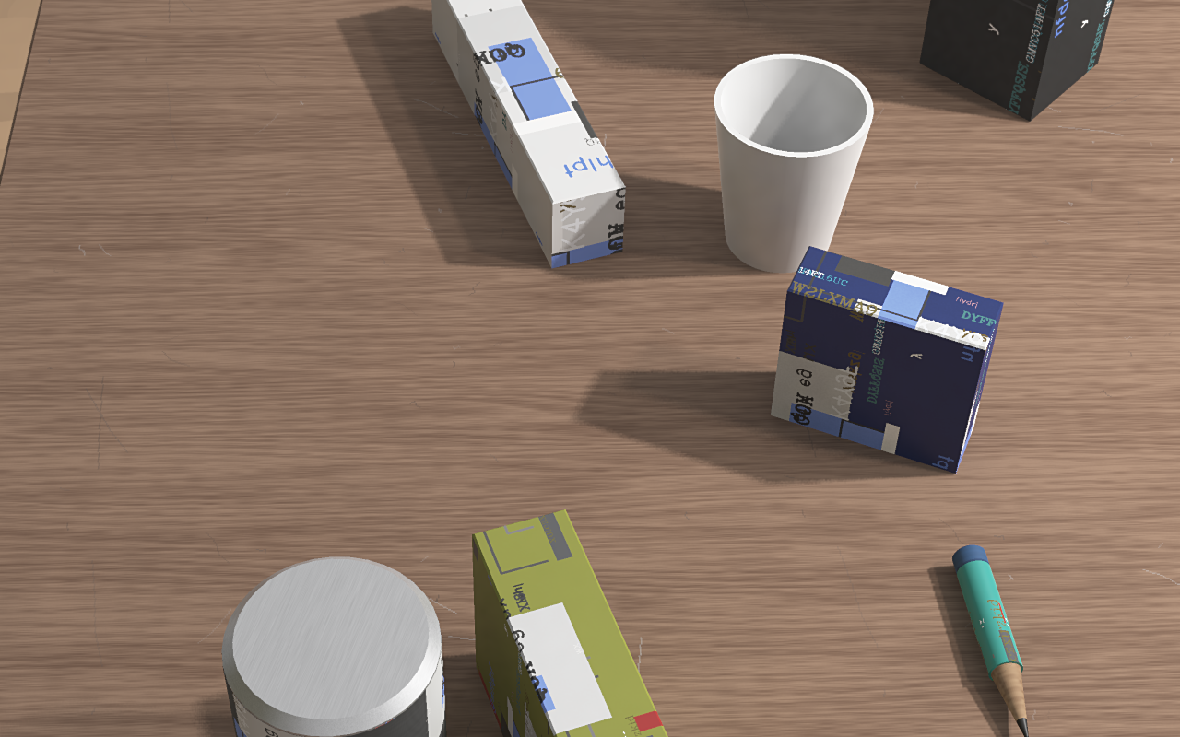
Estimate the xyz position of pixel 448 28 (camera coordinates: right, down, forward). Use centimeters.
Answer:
(-7.3, -17.5, 105.3)

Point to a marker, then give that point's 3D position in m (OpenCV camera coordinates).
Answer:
(992,628), at (0.161, 0.104, 0.818)

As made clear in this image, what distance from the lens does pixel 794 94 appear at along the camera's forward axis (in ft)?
3.16

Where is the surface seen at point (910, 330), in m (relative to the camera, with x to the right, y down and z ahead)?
(0.132, -0.016, 0.841)

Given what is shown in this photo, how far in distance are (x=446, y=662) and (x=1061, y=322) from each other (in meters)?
0.34

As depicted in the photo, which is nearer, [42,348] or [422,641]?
[422,641]

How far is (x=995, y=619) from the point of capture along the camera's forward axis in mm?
820

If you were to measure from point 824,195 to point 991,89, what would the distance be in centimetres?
17.3

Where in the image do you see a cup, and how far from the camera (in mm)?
[784, 184], 921 mm

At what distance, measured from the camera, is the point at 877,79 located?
1.07 metres

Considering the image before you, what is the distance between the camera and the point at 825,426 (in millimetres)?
901

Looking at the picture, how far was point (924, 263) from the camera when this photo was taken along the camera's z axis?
97.9 cm

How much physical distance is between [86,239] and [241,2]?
0.19 metres

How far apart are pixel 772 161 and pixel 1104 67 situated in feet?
0.88

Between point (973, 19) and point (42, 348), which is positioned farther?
point (973, 19)

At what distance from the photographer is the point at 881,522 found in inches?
34.29

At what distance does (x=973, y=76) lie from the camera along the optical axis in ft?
3.48

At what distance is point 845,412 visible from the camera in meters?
0.89

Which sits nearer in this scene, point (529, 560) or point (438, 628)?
point (438, 628)
